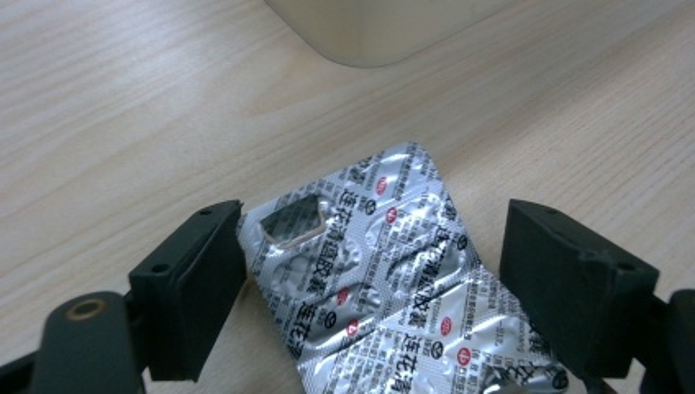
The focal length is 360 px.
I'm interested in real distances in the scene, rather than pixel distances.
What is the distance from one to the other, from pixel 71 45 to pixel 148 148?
7.0cm

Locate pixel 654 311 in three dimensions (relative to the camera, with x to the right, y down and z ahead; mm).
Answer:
(53, 20, 61)

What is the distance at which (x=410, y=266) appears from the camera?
9.3 cm

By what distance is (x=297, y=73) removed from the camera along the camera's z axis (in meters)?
0.141

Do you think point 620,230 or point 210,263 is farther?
point 620,230

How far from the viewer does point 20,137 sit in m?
0.129

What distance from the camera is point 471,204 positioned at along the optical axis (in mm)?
116

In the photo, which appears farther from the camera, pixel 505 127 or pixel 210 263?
pixel 505 127

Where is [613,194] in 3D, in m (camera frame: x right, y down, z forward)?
(0.088, -0.001, 0.117)

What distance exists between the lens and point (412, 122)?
0.131m

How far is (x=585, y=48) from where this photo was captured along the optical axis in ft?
0.484

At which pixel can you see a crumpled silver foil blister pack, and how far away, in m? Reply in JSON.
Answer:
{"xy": [386, 288], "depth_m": 0.091}

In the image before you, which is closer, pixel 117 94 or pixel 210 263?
pixel 210 263

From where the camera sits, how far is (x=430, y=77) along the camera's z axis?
0.140m

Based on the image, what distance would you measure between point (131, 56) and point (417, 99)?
4.65 inches

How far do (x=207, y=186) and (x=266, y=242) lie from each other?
0.146ft

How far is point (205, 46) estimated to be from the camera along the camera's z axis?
0.149 m

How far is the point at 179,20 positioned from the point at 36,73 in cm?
6.0
